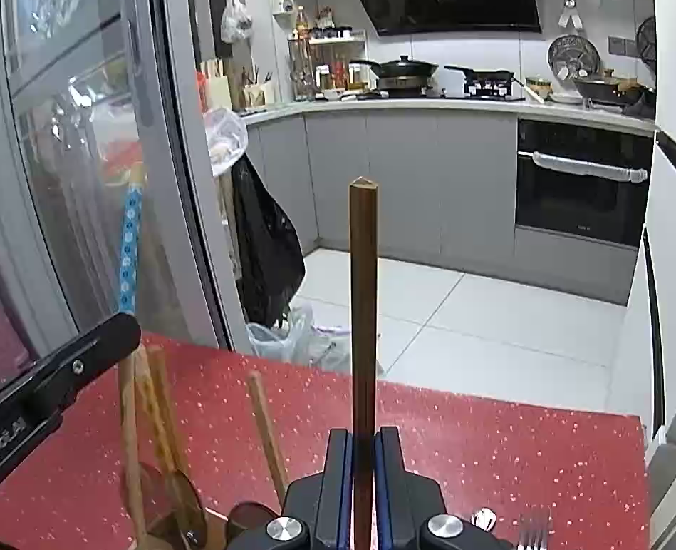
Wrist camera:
the spot at pixel (45, 256) → the spot at pixel (632, 526) length (cm):
126.5
the spot at pixel (303, 548) distance from lens (cm):
7.1
est. distance the spot at pixel (270, 300) to the spot at pixel (668, 97) (cm):
98.3
depth to the spot at pixel (270, 300) (cm):
95.8
distance the spot at pixel (301, 4) to the spot at pixel (648, 381) (cm):
241.1
measured depth of the spot at pixel (45, 256) (cm):
96.2
the spot at pixel (668, 97) depth from viewpoint (cm):
66.8
the spot at pixel (632, 526) distance from viewpoint (cm):
27.2
